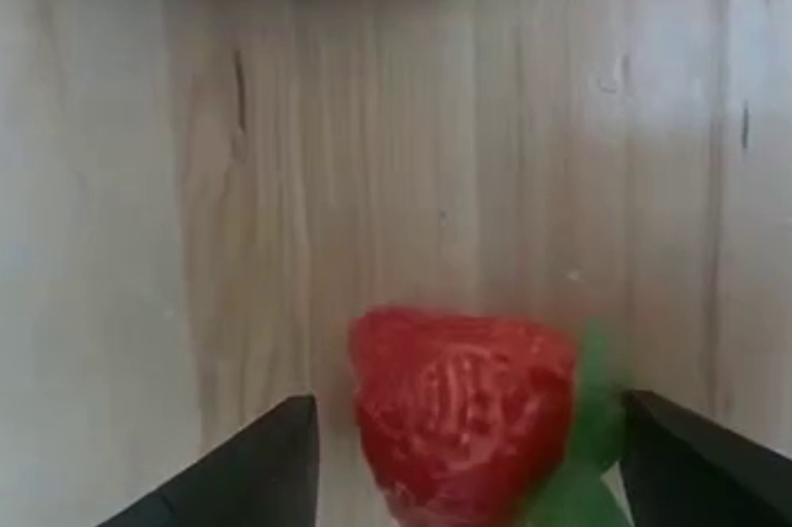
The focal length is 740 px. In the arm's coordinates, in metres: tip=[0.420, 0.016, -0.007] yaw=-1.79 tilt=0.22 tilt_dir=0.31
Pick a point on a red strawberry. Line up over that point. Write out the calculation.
Red strawberry: at (466, 379)
Spot straight below the gripper: (474, 419)
Offset right in the picture ≈ 0.000 m
Offset up in the picture ≈ 0.011 m
Picture right, in the arm's axes = (cos(yaw), sin(yaw)) = (cos(-1.79), sin(-1.79)) = (-0.217, -0.976)
Picture up, in the arm's axes = (-sin(yaw), cos(yaw)) = (0.976, -0.217)
Move = offset right * picture right + offset up * picture up = 0.000 * (-0.217, -0.976) + 0.011 * (0.976, -0.217) = (0.011, -0.002) m
New position = tip + move = (0.420, 0.016) + (0.011, -0.002) = (0.431, 0.014) m
Length of the move = sqrt(0.011^2 + (-0.002)^2) = 0.011 m
Lined up before moving (within 0.02 m)? 0.011 < 0.02, so yes
